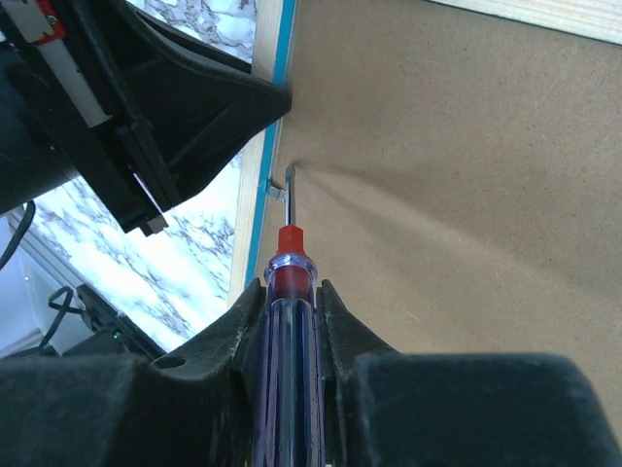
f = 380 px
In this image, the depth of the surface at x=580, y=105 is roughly thirteen centimetres.
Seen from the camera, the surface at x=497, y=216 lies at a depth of sixteen centimetres.
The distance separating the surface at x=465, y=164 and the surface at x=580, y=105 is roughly four centimetres.
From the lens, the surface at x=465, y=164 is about sixteen centimetres away.
